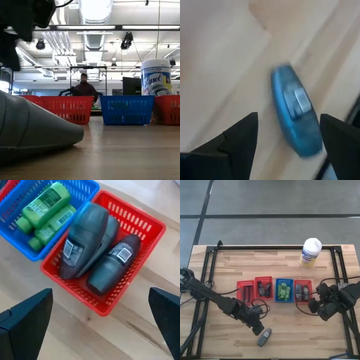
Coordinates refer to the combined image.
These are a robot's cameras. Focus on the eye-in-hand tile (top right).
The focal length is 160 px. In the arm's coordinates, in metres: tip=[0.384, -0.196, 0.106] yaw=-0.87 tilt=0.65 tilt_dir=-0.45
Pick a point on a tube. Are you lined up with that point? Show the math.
Tube: pixel (296, 112)
Going straight down, the gripper lands at: (239, 102)
Error right in the picture ≈ 0.046 m
Error up in the picture ≈ -0.010 m
Picture right, in the arm's axes = (cos(yaw), sin(yaw)) = (cos(-0.87), sin(-0.87)) = (0.645, -0.764)
Picture up, in the arm's axes = (-sin(yaw), cos(yaw)) = (0.764, 0.645)
Move = error right × picture right + error up × picture up = 0.046 × (0.645, -0.764) + (-0.010) × (0.764, 0.645) = (0.022, -0.042) m
Target = tip + move = (0.384, -0.196) + (0.022, -0.042) = (0.406, -0.238) m
Distance to move = √(0.022² + (-0.042)²) = 0.047 m
Lined up (within 0.02 m)? 0.047 ≥ 0.02, so no
